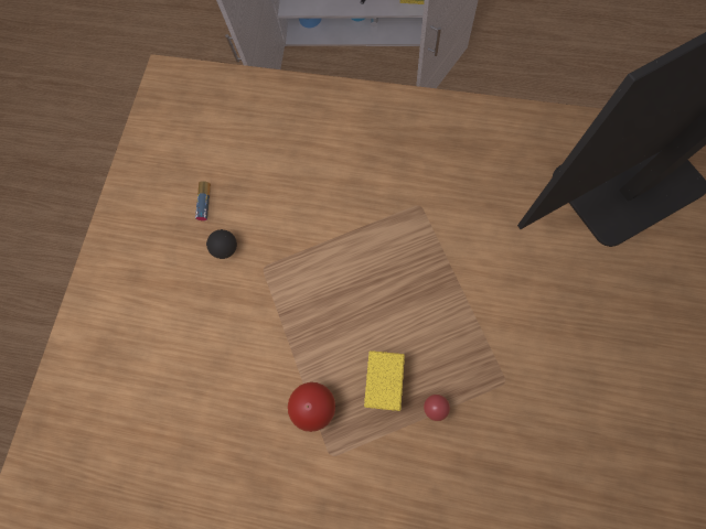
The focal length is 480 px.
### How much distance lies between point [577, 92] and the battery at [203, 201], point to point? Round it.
Close to 1.59 meters.

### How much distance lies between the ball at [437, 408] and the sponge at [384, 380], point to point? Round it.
Close to 0.09 meters.

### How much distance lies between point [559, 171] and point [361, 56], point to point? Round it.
Close to 1.62 meters.

